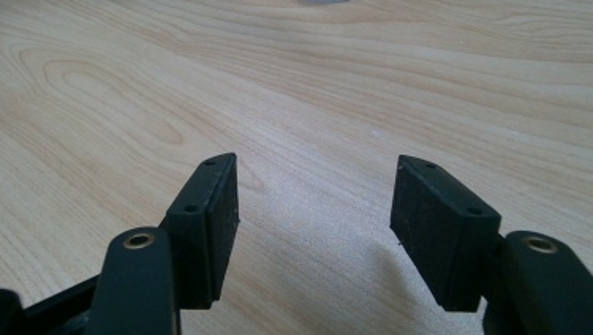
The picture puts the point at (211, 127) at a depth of 6.3 inches.
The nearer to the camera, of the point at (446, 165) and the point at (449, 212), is the point at (449, 212).
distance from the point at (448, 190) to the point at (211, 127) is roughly 4.4 inches
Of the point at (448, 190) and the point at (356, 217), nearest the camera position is the point at (448, 190).
